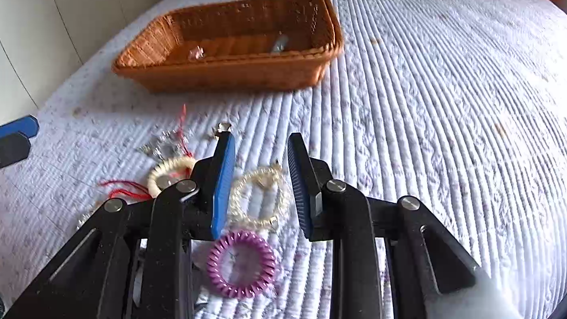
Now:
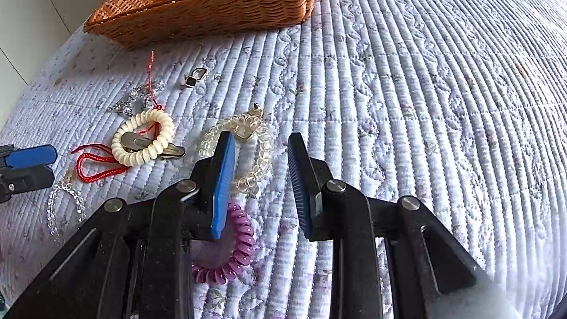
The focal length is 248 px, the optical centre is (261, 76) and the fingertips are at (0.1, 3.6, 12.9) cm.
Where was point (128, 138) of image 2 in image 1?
[163, 180]
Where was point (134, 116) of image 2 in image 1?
[166, 160]
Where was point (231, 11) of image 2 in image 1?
[254, 75]
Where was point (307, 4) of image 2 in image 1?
[320, 72]
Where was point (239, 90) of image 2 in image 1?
[261, 146]
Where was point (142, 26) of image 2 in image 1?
[170, 77]
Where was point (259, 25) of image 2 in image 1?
[277, 86]
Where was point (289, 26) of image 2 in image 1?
[302, 88]
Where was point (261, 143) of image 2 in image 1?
[281, 192]
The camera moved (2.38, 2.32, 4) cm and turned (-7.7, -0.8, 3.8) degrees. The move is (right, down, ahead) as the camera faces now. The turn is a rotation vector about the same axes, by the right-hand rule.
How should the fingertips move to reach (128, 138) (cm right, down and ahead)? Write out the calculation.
Match in image 1: (163, 180)
Lens distortion: too large to triangulate
Estimated depth ≈ 16.7 cm
Right of the camera ≈ -10.3 cm
Down from the camera ≈ 4.9 cm
Offset = (right, down, depth) − fingertips = (-10.3, 4.9, 16.7) − (0.1, 3.6, 12.9) = (-10.4, 1.3, 3.8) cm
Would closing now pinch that exact spot? no
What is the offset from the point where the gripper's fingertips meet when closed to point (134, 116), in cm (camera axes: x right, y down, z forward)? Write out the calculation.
Match in image 1: (166, 160)
Lens distortion: too large to triangulate
Estimated depth ≈ 18.7 cm
Right of the camera ≈ -10.7 cm
Down from the camera ≈ 3.4 cm
Offset = (right, down, depth) − fingertips = (-10.7, 3.4, 18.7) − (0.1, 3.6, 12.9) = (-10.8, -0.2, 5.8) cm
Would closing now pinch that exact spot? no
